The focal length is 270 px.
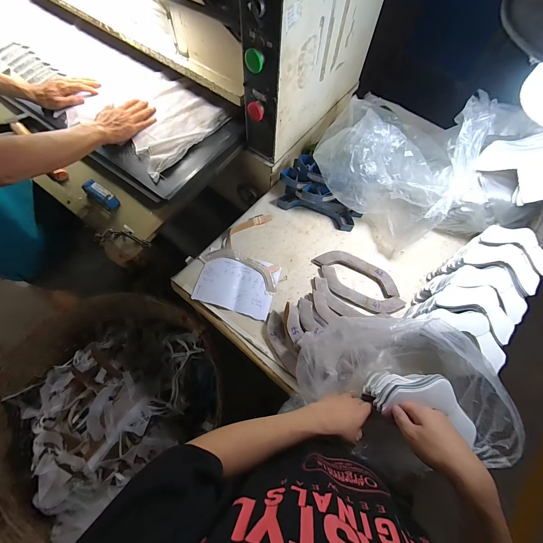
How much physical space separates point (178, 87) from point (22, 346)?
3.362 feet

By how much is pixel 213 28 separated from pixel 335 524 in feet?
2.891

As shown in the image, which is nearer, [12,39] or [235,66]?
[235,66]

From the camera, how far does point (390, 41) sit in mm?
1654

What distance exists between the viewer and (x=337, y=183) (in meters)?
0.698

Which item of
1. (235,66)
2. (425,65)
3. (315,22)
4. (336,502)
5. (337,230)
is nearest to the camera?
(336,502)

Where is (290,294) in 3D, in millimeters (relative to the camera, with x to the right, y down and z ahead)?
(48, 60, 713)

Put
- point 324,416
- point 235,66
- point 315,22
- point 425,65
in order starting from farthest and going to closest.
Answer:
point 425,65 > point 235,66 > point 315,22 > point 324,416

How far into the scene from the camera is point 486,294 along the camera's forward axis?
23.62 inches

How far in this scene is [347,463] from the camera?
0.384 meters

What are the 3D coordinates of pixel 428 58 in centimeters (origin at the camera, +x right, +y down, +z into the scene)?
(88.0, -120.0, 156.8)

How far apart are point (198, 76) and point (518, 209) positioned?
86.2cm

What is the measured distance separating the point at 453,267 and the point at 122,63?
1.122 metres

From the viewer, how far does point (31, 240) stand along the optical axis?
68.4 cm

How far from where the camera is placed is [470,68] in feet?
4.616

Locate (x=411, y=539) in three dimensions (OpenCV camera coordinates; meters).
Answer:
(0.147, 0.282, 0.285)

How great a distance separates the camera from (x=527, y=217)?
28.44 inches

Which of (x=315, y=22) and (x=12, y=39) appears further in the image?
(x=12, y=39)

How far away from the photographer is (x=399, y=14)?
1.565m

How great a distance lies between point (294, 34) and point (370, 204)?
405 millimetres

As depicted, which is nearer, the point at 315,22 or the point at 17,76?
the point at 315,22

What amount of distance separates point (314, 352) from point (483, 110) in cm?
66.5

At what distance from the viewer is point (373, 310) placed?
0.701m
